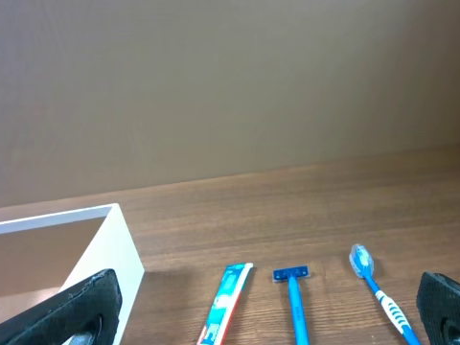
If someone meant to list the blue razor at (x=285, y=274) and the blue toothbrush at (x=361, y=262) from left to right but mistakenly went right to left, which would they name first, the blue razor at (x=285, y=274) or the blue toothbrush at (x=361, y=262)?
the blue toothbrush
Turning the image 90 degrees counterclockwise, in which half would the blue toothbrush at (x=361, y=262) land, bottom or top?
top
